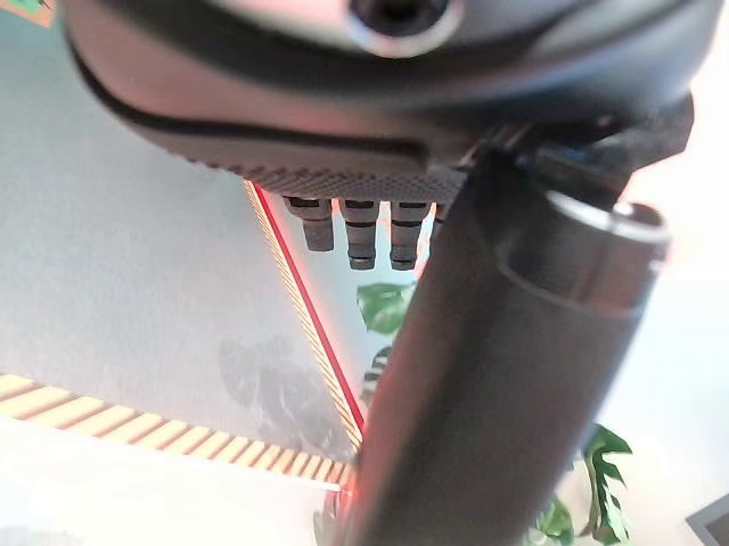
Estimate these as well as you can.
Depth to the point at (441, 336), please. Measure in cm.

7.5 cm

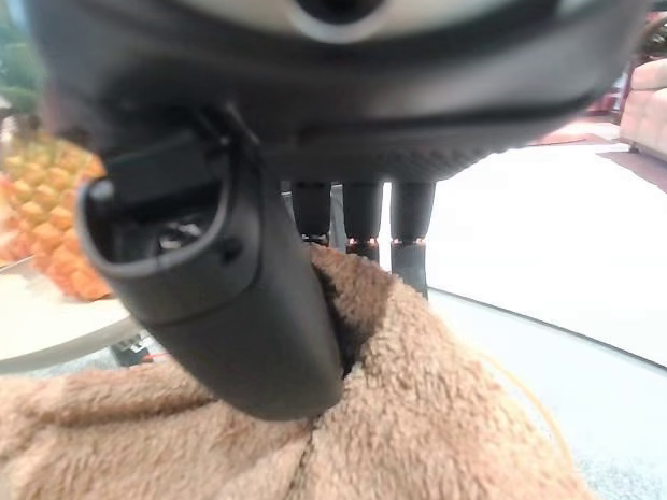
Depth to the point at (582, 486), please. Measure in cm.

8.0 cm

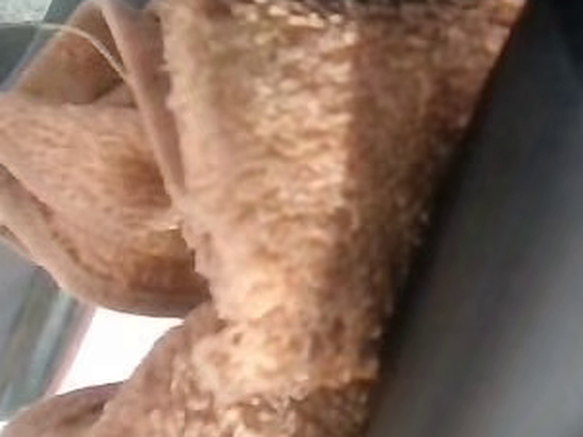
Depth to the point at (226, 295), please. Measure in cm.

8.3 cm

